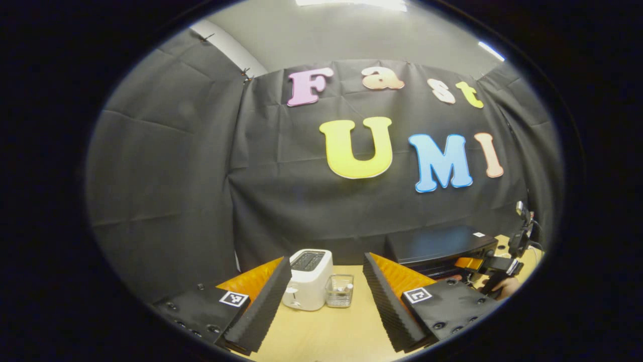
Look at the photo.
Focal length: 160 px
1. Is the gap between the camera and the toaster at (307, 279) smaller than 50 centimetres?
yes
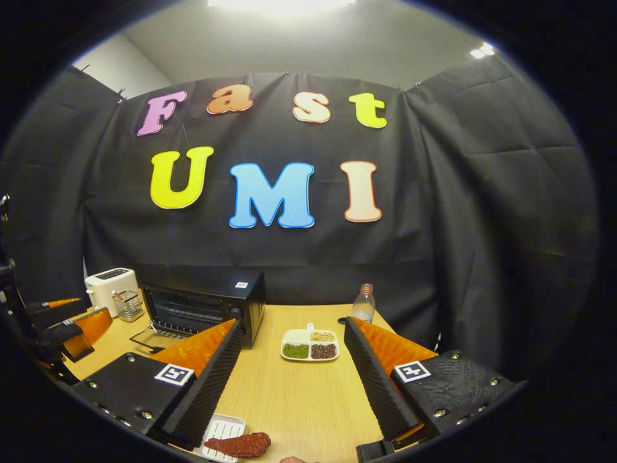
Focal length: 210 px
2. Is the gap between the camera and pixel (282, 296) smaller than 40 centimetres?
no
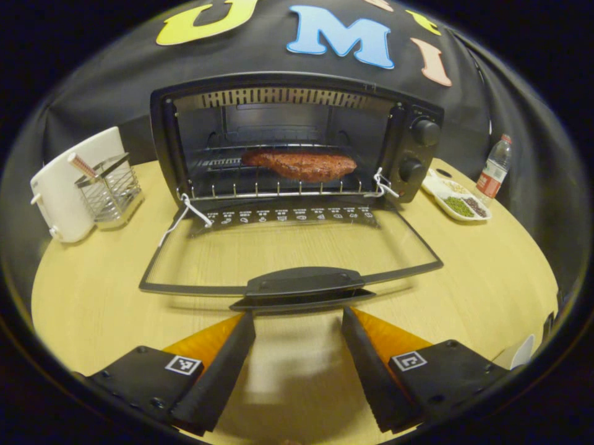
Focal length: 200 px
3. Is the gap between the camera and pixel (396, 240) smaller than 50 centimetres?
yes
